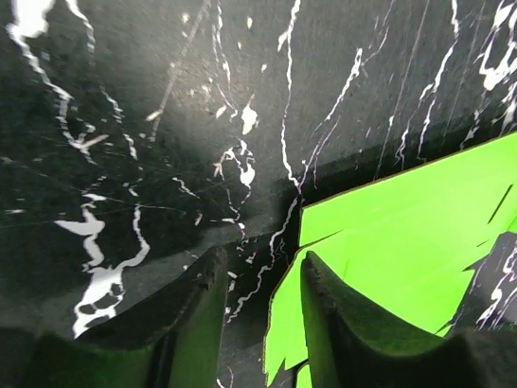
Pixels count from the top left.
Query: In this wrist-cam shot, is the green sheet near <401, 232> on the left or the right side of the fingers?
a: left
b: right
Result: b
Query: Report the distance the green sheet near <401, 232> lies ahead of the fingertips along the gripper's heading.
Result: 0.04 m
